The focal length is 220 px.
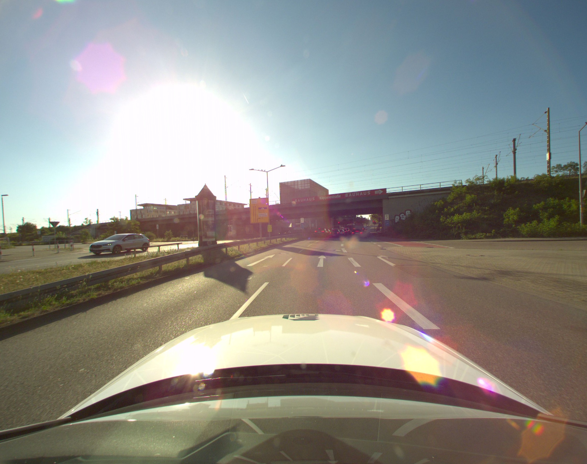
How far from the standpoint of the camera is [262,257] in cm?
1268

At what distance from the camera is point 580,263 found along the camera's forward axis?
8.37 meters

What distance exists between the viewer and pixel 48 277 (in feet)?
22.9

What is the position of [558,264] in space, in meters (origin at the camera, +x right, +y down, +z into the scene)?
(9.95, 1.26, 8.37)

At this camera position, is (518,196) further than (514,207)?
Yes

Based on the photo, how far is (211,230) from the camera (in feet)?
60.7

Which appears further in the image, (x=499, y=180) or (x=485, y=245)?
(x=499, y=180)

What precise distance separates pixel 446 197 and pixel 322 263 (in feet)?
101

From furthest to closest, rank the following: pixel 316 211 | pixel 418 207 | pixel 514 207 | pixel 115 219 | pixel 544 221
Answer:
1. pixel 115 219
2. pixel 316 211
3. pixel 418 207
4. pixel 514 207
5. pixel 544 221

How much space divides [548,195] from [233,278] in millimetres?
34536

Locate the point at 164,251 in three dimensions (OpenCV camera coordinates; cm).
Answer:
(-848, 133, 1401)

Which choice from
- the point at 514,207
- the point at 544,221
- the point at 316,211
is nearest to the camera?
the point at 544,221

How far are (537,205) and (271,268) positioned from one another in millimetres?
28296

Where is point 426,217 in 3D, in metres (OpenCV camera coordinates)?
(16.33, -1.64, 27.92)

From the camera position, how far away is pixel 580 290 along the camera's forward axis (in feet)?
16.9

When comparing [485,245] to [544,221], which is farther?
[544,221]

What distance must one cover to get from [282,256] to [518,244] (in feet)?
55.6

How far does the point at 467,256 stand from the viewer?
10.9m

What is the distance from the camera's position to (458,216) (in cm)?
2351

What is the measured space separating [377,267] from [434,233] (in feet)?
67.9

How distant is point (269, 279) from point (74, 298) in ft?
14.5

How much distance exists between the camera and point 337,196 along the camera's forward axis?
4025 cm

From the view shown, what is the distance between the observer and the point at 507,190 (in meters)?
26.3
